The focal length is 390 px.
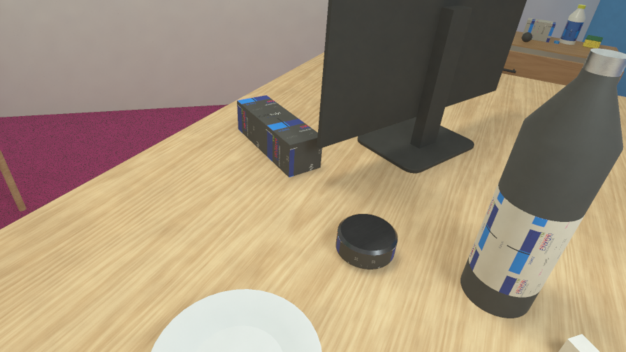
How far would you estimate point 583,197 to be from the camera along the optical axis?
371 mm

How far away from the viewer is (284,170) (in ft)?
2.315

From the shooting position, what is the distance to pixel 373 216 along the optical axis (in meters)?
0.566

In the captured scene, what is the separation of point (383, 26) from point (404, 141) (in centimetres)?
28.4

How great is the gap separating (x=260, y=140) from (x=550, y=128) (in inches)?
20.29

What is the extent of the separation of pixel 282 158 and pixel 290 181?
4.4 centimetres

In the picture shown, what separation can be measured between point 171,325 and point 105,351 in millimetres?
71

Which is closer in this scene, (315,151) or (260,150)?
(315,151)

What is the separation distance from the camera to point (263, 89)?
1.048 m

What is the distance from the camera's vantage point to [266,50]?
8.976 feet

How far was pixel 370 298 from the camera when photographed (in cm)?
48.5

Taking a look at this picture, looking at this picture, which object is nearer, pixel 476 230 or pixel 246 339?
pixel 246 339

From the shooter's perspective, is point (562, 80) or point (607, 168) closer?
point (607, 168)

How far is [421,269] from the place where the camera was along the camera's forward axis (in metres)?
0.531

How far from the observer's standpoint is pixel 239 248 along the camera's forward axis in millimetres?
543

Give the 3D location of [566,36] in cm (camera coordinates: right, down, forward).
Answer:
(114.8, -63.2, 174.5)

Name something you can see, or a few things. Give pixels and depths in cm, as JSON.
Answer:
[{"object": "bottle", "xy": [546, 188], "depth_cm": 37.5}, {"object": "box", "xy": [279, 135], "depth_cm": 68.7}, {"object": "can", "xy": [366, 241], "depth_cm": 52.1}, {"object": "monitor", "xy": [410, 72], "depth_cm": 70.4}]

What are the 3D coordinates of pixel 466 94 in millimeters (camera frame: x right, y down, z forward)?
(345, -183, 867)
